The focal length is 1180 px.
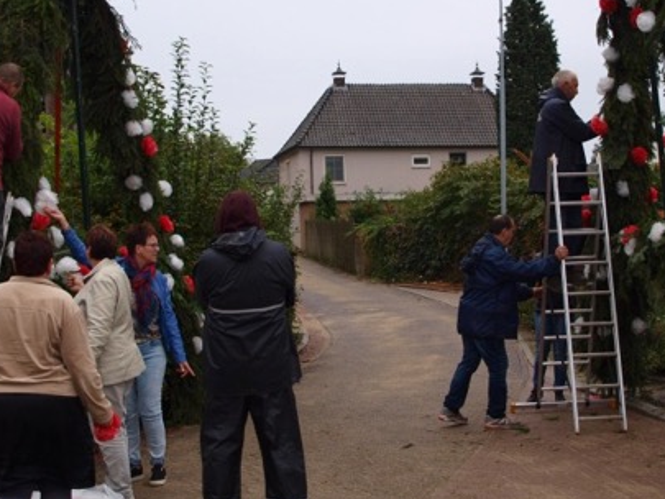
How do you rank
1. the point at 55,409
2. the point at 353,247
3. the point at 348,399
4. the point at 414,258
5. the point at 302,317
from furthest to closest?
the point at 353,247 > the point at 414,258 > the point at 302,317 > the point at 348,399 > the point at 55,409

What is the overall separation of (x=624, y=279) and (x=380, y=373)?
501 centimetres

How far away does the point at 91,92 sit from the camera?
10646mm

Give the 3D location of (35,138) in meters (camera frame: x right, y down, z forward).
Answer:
(-2.15, -0.81, 8.66)

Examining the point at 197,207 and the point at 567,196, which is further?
the point at 197,207

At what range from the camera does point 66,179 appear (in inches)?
458

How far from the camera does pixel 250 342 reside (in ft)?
22.0

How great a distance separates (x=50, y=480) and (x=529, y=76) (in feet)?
187

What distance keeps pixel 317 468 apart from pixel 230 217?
287 cm

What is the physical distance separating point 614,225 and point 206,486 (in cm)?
519

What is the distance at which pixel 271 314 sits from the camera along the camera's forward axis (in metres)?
6.76

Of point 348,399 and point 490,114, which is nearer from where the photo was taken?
point 348,399

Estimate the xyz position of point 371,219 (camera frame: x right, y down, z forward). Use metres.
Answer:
(1.34, -1.03, 39.89)

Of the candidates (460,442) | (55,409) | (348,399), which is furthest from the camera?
(348,399)

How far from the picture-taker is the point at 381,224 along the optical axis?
120 ft

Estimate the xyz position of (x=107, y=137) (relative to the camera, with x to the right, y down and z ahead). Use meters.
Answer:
(-2.03, -1.02, 10.72)

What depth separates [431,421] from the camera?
10.9 meters

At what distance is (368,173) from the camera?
2484 inches

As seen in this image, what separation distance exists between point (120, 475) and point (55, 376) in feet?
5.44

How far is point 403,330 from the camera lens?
66.4ft

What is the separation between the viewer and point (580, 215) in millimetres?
10638

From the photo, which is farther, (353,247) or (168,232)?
(353,247)

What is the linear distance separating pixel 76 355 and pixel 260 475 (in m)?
3.08
